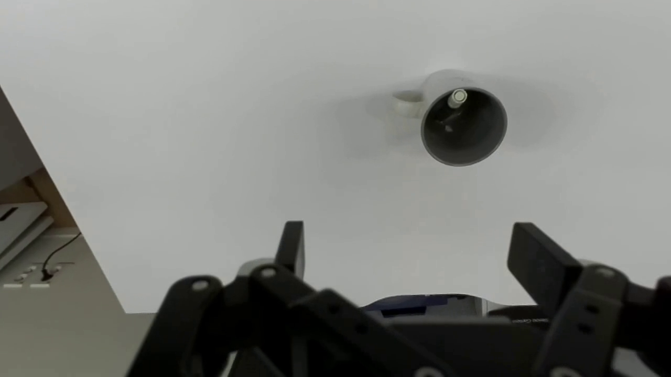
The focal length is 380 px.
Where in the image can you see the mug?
(445, 82)

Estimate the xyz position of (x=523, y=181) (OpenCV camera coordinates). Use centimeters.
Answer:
(26.3, -1.3, 54.4)

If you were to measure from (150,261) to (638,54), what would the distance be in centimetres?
78.4

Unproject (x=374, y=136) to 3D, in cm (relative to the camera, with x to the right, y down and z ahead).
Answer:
(5.0, -7.5, 53.1)

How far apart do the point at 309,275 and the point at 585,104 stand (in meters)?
0.480

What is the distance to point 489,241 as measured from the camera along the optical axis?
599 mm

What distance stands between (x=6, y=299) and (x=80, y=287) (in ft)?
0.774

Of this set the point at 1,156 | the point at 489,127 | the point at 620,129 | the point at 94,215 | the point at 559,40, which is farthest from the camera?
the point at 1,156

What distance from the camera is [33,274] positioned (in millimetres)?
1335

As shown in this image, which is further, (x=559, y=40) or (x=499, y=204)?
(x=499, y=204)

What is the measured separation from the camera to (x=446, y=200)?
57.0 cm

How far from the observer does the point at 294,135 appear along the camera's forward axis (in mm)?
542

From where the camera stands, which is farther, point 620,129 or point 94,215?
point 94,215

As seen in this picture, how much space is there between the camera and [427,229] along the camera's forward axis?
0.599 metres

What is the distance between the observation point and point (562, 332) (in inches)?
3.28

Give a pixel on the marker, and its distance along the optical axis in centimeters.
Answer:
(457, 98), 36.5 centimeters

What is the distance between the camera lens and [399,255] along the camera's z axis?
0.628m

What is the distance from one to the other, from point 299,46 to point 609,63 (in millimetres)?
375

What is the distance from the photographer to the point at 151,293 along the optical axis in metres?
0.733
